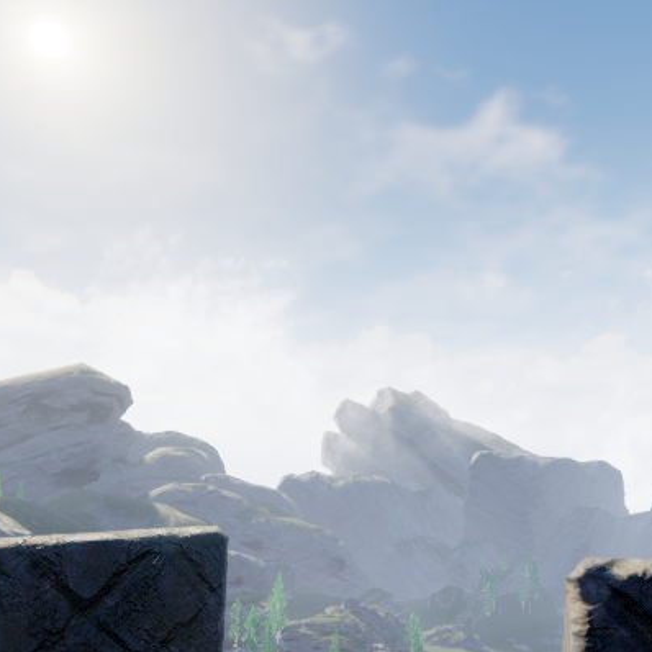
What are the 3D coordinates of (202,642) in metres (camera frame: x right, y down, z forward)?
(-0.38, 0.99, 1.67)

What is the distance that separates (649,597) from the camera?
0.99 metres

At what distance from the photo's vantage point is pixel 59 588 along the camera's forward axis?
5.11ft

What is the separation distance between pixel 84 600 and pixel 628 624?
1424 millimetres

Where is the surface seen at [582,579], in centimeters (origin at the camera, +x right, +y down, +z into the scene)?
(53, 52, 106)

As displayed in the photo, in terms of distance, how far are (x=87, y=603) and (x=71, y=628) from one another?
7cm

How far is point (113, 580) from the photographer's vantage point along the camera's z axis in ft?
5.30

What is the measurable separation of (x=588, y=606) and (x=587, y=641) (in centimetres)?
7

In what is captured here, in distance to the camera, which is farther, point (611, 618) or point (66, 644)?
point (66, 644)

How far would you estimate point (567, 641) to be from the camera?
130 cm

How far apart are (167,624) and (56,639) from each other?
0.30 meters

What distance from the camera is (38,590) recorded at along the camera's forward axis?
60.5 inches

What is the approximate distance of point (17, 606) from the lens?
4.95ft

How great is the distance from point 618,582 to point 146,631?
1.33 metres

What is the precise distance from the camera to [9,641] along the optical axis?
1.49m

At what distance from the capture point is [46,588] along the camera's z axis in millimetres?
1547

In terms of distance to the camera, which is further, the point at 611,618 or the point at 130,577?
the point at 130,577

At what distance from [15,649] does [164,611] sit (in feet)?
1.27

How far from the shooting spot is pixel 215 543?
176cm

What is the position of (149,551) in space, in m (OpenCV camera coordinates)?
(-0.54, 0.71, 1.67)
